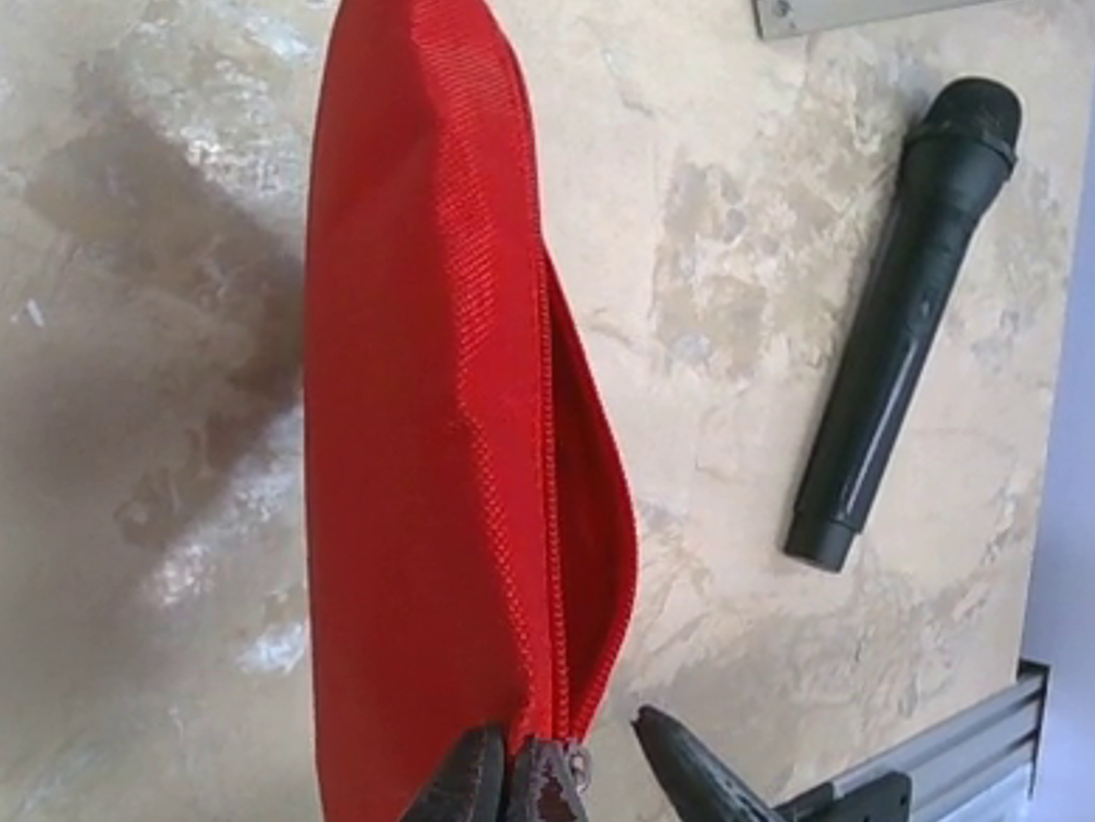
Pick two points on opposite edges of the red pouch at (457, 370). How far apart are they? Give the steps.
Physical span ≈ 4.9 cm
Edges: (306, 376), (585, 365)
Span in the image = √((585 - 306)² + (376 - 365)²) = 279 px
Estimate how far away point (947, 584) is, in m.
0.639
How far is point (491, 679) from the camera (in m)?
0.153
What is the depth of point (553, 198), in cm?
36.8
